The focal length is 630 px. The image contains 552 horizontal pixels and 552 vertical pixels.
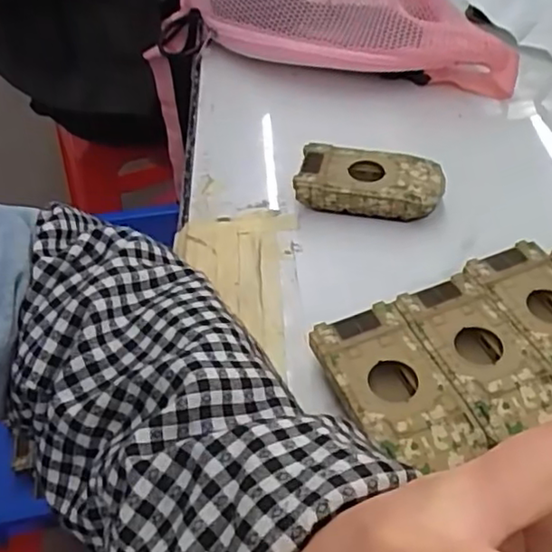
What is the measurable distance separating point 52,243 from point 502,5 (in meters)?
0.503

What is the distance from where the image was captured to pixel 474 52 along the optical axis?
0.511 metres

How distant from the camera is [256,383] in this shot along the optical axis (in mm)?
255

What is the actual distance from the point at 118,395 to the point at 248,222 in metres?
0.197

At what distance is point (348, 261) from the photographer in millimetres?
410

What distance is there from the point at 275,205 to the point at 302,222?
2.5cm

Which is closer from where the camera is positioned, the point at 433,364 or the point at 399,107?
the point at 433,364

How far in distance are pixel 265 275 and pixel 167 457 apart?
0.619 feet

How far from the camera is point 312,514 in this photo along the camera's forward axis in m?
0.179

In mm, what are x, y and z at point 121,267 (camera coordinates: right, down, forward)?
(-73, -4, 302)

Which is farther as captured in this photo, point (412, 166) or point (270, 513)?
point (412, 166)

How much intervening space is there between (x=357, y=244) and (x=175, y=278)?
0.482 feet

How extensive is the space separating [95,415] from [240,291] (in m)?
0.139

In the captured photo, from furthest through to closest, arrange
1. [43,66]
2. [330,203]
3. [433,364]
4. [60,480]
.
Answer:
[43,66] > [330,203] > [433,364] > [60,480]

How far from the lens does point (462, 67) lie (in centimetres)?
51.9

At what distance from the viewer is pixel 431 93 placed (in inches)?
20.98

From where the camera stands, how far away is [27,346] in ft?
0.980

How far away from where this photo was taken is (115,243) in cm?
32.2

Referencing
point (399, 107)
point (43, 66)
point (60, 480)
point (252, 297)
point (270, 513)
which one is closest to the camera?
point (270, 513)

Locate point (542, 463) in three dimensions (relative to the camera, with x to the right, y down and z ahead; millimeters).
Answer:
(66, 46, 155)

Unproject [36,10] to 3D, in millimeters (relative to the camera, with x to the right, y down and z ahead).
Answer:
(-303, -336, 805)

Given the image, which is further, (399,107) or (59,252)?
(399,107)

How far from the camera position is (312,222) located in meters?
0.429
